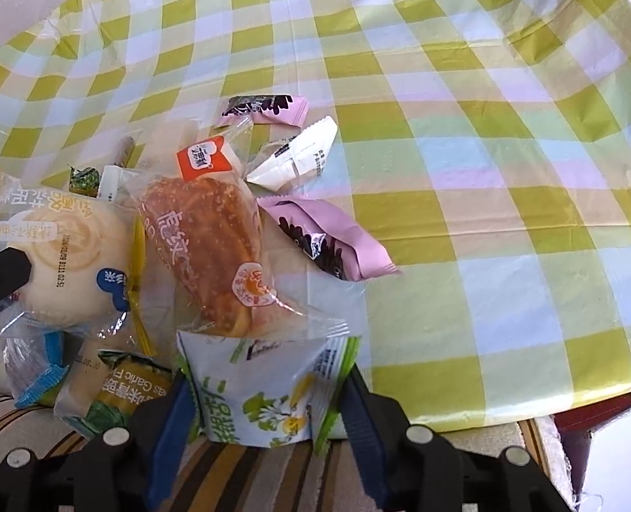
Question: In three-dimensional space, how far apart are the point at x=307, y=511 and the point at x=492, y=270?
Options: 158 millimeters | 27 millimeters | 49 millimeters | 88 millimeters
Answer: 158 millimeters

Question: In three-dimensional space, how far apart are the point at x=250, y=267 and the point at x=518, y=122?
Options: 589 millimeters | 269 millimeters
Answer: 269 millimeters

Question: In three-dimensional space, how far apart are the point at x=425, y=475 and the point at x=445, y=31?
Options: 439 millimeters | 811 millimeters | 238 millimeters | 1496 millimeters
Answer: 439 millimeters

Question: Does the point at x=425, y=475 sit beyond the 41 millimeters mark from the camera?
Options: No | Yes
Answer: Yes

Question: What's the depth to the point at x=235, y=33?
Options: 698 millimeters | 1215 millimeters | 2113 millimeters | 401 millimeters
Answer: 401 millimeters

